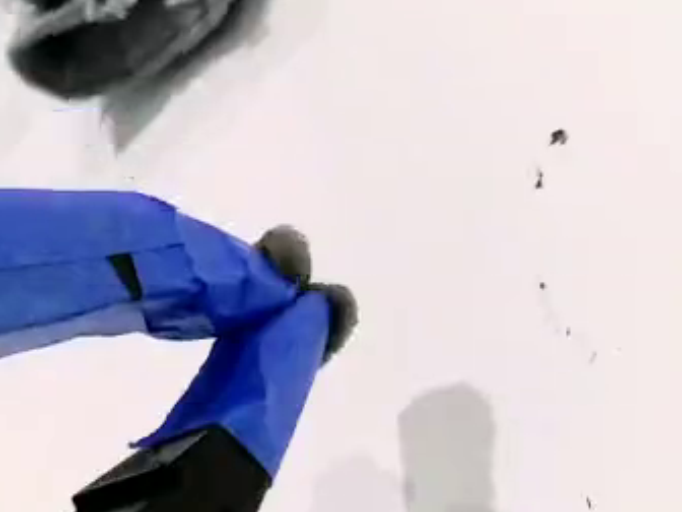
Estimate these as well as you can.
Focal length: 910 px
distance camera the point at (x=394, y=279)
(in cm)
Its depth is about 15.7 cm.
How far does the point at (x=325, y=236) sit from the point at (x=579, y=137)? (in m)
Close to 0.058 m.
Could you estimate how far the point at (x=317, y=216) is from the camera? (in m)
Somewhere near 0.179 m.
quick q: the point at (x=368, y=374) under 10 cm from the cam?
no
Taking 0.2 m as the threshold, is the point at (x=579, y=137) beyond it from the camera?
no
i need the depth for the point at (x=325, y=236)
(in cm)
I'd estimate 17.5 cm.
